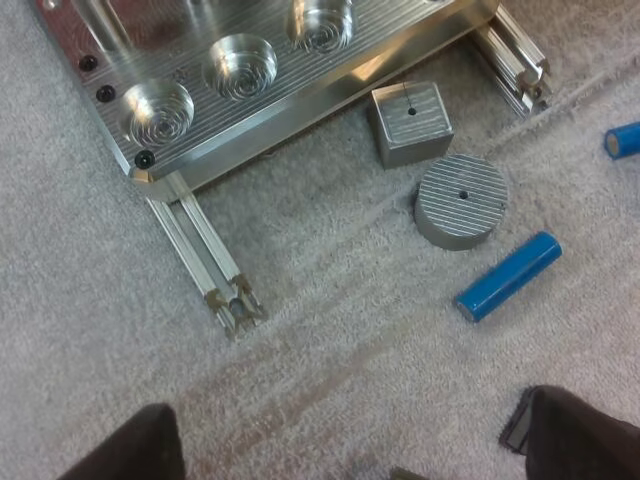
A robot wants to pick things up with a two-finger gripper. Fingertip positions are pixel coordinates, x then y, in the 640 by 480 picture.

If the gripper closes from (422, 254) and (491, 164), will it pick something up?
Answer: Yes

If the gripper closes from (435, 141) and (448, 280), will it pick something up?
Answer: No

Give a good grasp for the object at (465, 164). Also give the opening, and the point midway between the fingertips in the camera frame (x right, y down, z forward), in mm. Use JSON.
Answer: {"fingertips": [[400, 184], [512, 234]], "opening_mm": 72, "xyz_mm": [73, -25, 363]}

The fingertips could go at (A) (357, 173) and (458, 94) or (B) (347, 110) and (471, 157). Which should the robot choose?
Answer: A

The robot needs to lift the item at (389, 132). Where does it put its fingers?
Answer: [[354, 163], [460, 103]]

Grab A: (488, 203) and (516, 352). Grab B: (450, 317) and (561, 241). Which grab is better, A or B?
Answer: B

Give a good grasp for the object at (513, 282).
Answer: [[453, 332], [558, 227]]

